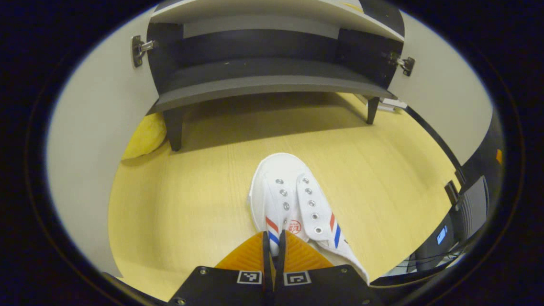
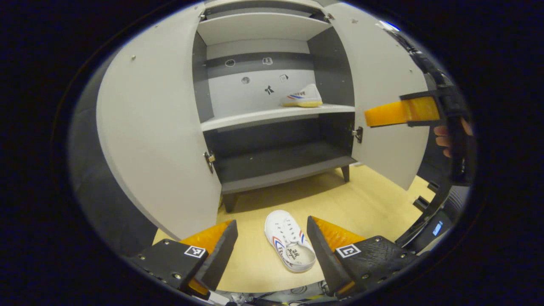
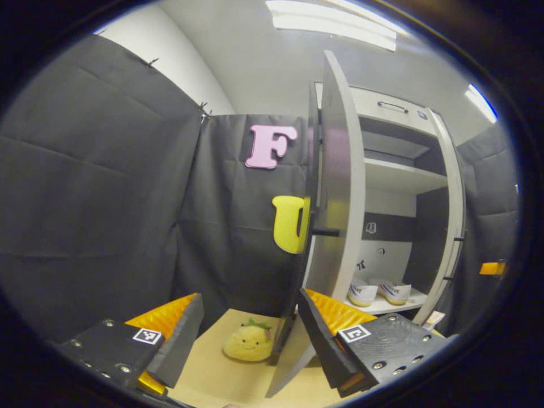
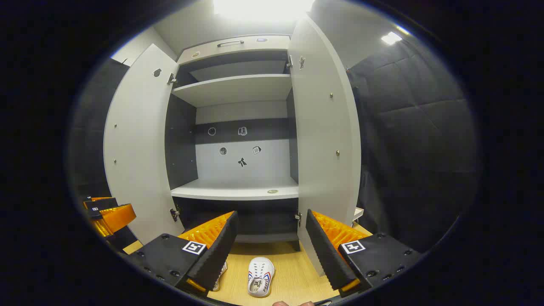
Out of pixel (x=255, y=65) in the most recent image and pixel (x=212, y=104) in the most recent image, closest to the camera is pixel (x=255, y=65) in the most recent image.
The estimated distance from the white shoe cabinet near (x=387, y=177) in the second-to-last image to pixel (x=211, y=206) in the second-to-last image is 910 mm.
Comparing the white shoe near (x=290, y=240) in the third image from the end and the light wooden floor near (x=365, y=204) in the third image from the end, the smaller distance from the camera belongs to the white shoe.
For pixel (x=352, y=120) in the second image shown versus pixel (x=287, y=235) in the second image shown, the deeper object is pixel (x=352, y=120) in the second image shown.
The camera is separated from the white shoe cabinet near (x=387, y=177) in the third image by 537 mm.
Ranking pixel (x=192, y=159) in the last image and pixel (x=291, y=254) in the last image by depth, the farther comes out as pixel (x=192, y=159) in the last image.
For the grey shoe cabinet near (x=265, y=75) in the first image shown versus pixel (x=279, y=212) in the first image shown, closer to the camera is pixel (x=279, y=212) in the first image shown.
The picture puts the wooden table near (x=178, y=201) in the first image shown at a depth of 176 mm.
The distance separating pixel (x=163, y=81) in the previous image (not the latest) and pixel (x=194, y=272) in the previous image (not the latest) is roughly 1364 mm.
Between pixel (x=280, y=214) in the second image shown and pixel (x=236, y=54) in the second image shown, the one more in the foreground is pixel (x=280, y=214) in the second image shown.
